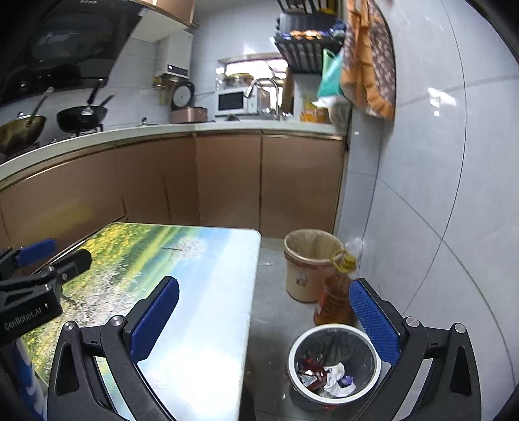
Input: Is the round bin at column 343, row 344 or the beige bin at column 308, row 249 the nearer one?
Output: The round bin is nearer.
Input: Does a 10 cm opening suffice to grasp the beige bin at column 308, row 249 across its width?
Output: No
